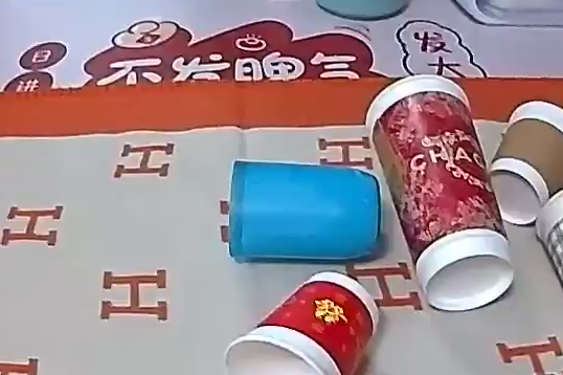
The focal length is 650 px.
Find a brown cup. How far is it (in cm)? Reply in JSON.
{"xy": [538, 157], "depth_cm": 45.7}
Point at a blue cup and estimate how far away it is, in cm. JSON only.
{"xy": [305, 213], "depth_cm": 43.1}
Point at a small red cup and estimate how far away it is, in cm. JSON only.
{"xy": [305, 354], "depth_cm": 32.5}
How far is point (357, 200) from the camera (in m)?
0.433
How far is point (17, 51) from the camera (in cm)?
73.5
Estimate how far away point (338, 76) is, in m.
0.655
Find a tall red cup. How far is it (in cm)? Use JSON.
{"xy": [435, 192], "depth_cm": 41.7}
